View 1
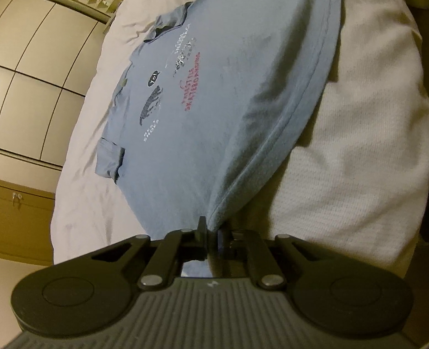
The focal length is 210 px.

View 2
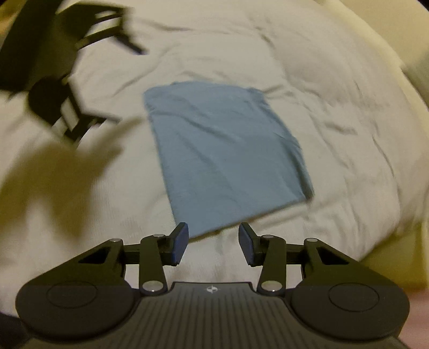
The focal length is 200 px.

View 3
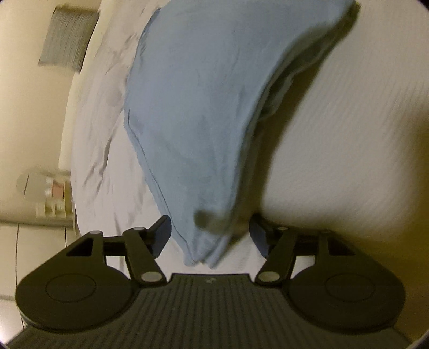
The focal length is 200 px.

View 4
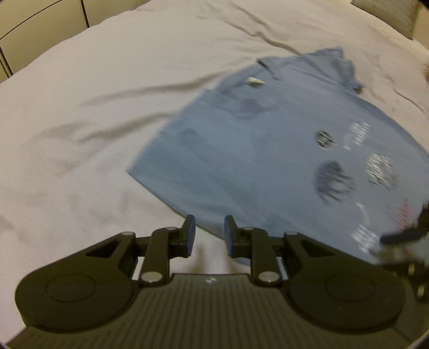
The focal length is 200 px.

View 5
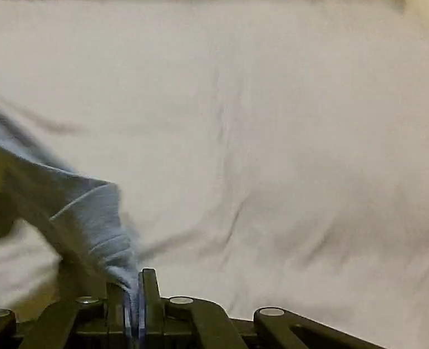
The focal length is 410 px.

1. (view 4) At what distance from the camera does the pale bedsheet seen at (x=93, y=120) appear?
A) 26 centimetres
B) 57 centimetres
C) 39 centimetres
A) 26 centimetres
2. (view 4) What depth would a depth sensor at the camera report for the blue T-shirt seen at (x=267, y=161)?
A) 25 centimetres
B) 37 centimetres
A) 25 centimetres
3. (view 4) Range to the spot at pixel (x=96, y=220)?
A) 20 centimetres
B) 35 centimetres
A) 20 centimetres
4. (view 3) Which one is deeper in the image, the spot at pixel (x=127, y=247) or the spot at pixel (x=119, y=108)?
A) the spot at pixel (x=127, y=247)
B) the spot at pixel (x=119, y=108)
B) the spot at pixel (x=119, y=108)
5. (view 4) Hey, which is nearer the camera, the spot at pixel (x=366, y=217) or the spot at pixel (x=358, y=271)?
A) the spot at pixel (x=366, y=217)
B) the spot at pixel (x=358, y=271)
B) the spot at pixel (x=358, y=271)
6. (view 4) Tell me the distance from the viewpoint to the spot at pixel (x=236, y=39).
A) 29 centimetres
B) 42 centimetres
B) 42 centimetres
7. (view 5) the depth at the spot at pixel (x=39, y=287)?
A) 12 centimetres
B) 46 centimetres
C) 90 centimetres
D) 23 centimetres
B) 46 centimetres
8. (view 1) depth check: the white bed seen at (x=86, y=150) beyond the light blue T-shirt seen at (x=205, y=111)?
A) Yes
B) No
A) Yes
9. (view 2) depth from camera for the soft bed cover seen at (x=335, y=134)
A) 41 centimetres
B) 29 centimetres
A) 41 centimetres
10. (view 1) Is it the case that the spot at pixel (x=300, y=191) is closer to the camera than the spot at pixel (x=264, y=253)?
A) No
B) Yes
A) No
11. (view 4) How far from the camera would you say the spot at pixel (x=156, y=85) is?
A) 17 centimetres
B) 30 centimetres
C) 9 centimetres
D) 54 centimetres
B) 30 centimetres
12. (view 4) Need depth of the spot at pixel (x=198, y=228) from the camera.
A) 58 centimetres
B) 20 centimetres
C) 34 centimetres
B) 20 centimetres
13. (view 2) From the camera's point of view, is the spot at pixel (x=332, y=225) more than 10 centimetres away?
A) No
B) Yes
B) Yes
